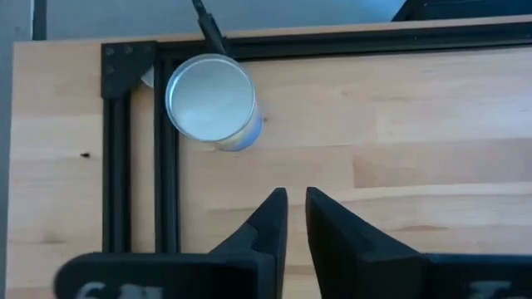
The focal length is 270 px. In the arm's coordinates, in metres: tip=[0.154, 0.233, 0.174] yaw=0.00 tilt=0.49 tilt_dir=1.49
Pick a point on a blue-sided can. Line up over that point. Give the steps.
Blue-sided can: pixel (212, 104)
Spot straight below the gripper: (271, 193)
Error right in the picture ≈ -0.049 m
Error up in the picture ≈ 0.069 m
Picture right, in the arm's axes = (cos(yaw), sin(yaw)) = (cos(0.00), sin(0.00)) = (1.000, 0.000)
Picture up, in the arm's axes = (-sin(yaw), cos(yaw)) = (0.000, 1.000)
Move = error right × picture right + error up × picture up = -0.049 × (1.000, 0.000) + 0.069 × (0.000, 1.000) = (-0.049, 0.069) m
Goal = tip + move = (0.154, 0.233) + (-0.049, 0.069) = (0.105, 0.302) m
Length of the move = √((-0.049)² + 0.069²) = 0.085 m
Already lined up (within 0.02 m)? 0.085 ≥ 0.02, so no
